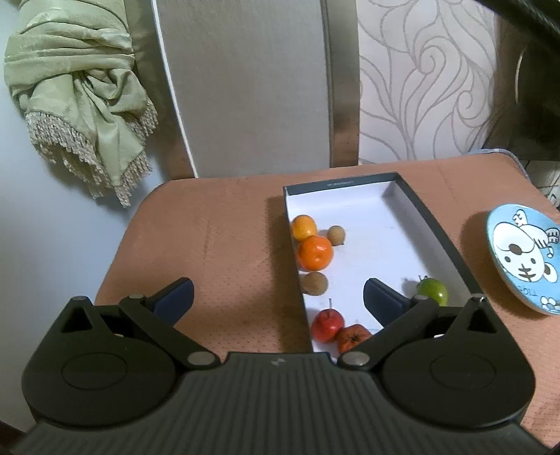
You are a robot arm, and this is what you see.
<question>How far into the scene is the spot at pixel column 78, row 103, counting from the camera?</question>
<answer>Roughly 274mm from the viewpoint.</answer>
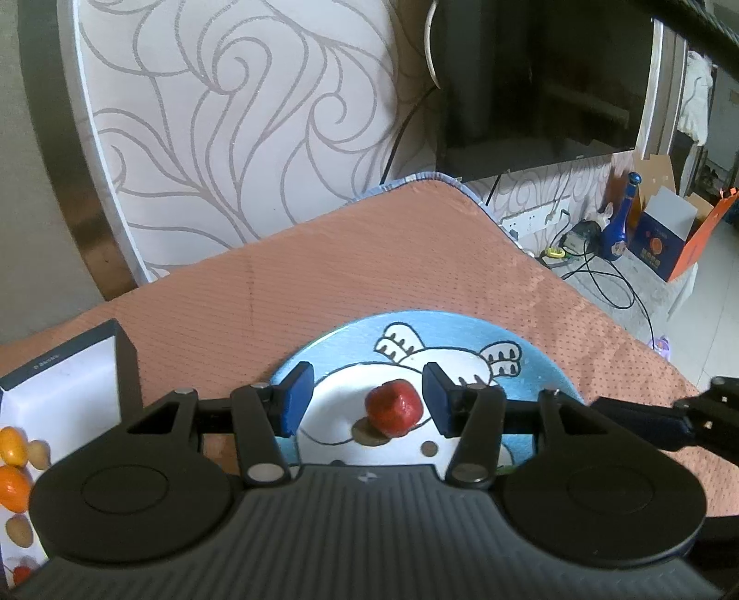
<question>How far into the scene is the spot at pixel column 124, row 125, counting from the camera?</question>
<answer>Roughly 302mm from the viewpoint.</answer>
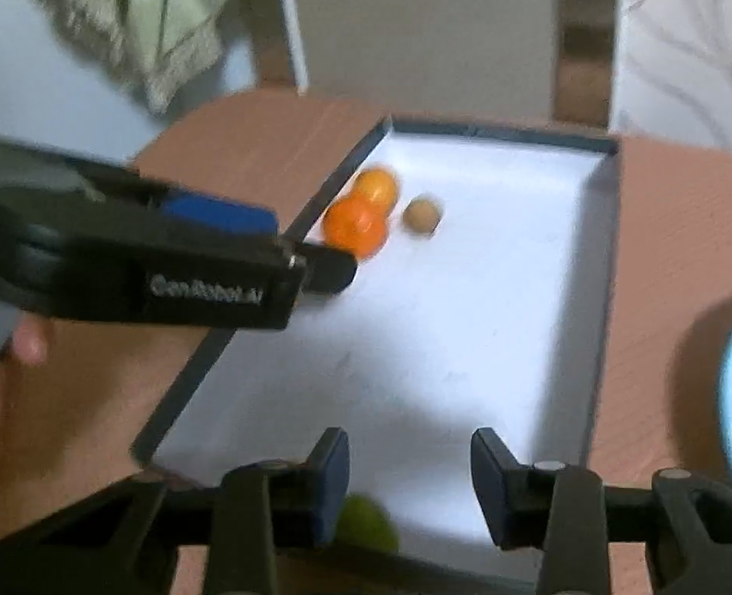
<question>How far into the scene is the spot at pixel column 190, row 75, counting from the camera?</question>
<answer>Roughly 566mm from the viewpoint.</answer>
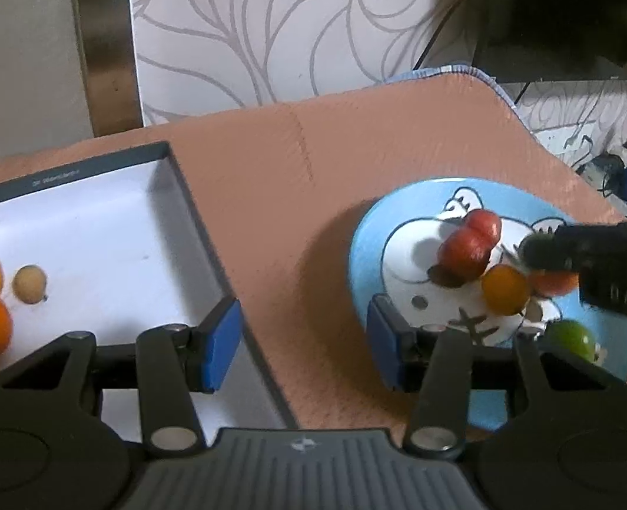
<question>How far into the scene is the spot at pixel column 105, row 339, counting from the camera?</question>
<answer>Roughly 234mm from the viewpoint.</answer>
